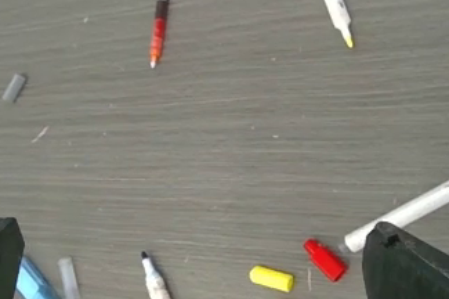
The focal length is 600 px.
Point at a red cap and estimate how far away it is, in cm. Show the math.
Position in the image: (325, 259)
Edges: (306, 240), (341, 276)
Size in pixels = √((341 - 306)² + (276 - 240)²) = 50 px
Real size ≈ 3.4 cm
Depth = focal length × real size / size in pixels = 600 × 3.4 / 50 = 40.8 cm
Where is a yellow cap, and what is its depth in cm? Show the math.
Position in the image: (268, 277)
Edges: (250, 272), (292, 284)
Size in pixels = √((292 - 250)² + (284 - 272)²) = 44 px
Real size ≈ 3.3 cm
Depth = focal length × real size / size in pixels = 600 × 3.3 / 44 = 45.0 cm
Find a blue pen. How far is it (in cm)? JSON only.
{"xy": [32, 287], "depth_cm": 55.3}
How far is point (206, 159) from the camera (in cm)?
49.6
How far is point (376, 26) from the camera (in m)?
0.44
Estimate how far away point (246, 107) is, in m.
0.48
